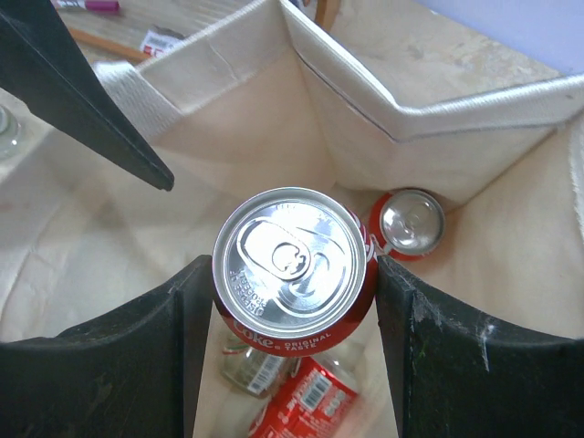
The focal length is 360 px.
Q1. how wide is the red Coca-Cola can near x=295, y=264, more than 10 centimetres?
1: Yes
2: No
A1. 2

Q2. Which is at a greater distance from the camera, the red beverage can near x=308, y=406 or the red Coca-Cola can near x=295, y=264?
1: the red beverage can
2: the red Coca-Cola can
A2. 1

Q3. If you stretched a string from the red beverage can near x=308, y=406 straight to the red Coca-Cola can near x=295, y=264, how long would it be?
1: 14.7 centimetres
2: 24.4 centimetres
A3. 2

